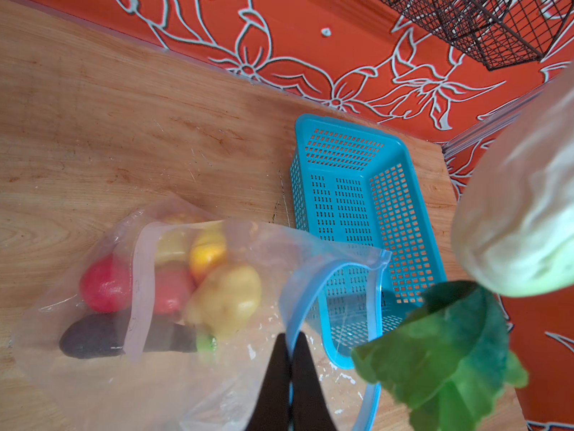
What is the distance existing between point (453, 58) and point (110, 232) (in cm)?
71.5

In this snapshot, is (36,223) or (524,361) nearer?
(36,223)

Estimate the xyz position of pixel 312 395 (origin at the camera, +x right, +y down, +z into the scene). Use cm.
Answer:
(0.7, 4.5, 6.6)

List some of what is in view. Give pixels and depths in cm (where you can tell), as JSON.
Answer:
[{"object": "clear flimsy plastic zip-top bag", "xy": [162, 381]}, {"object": "thin light-blue strip", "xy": [374, 300]}, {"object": "dark eggplant", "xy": [91, 338], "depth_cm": 27.2}, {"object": "red-yellow fruit", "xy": [207, 251]}, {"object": "teal perforated plastic basket", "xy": [348, 179], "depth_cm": 54.0}]

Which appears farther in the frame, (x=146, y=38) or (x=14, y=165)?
(x=146, y=38)

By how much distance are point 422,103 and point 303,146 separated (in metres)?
0.451

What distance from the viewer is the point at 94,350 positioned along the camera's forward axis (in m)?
0.272

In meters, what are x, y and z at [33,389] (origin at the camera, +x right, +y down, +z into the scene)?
(-0.261, 0.167, 0.257)

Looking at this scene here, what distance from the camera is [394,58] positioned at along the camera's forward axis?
506mm

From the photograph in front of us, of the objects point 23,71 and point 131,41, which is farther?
point 131,41

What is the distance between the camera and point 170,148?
39.2 cm

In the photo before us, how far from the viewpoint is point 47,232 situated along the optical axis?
29.7 centimetres

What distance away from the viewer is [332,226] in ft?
1.573

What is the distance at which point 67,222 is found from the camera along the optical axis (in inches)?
12.10

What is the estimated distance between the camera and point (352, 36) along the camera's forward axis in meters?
0.461

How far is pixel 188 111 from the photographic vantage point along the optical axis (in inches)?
16.74

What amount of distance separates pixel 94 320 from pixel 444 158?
89.8 centimetres

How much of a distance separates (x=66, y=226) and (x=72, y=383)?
0.551 feet
